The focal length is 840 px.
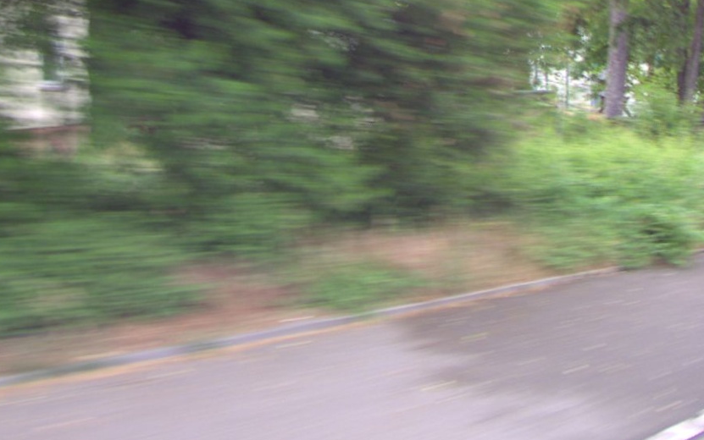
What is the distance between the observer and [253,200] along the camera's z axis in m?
6.21

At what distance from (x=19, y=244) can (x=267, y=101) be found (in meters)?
2.02

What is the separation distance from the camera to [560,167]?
374 inches

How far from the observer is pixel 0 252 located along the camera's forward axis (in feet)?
15.3

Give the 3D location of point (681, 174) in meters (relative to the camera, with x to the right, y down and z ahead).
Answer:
(3.87, -0.54, 10.41)

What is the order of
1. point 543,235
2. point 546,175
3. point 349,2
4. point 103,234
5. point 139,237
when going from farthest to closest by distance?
point 546,175
point 543,235
point 349,2
point 139,237
point 103,234

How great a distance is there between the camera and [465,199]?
306 inches

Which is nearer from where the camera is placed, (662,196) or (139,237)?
(139,237)

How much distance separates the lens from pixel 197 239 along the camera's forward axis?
19.4ft

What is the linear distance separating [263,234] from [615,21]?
74.8 feet

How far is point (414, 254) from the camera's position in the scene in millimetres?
6592

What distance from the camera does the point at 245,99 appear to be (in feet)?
18.8

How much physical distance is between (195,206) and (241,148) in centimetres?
58

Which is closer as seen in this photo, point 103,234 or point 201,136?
point 103,234

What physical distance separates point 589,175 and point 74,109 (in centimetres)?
657

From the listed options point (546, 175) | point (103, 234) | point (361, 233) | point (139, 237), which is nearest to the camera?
point (103, 234)

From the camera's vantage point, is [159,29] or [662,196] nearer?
[159,29]

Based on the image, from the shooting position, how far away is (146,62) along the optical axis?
494cm

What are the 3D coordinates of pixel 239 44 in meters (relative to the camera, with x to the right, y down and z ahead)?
(-0.76, -1.14, 5.57)

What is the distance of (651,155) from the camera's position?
10.6 m

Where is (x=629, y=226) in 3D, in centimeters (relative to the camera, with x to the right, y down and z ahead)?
(273, 4, 874)

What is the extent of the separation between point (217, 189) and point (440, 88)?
289 cm

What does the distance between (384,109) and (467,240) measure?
129 centimetres
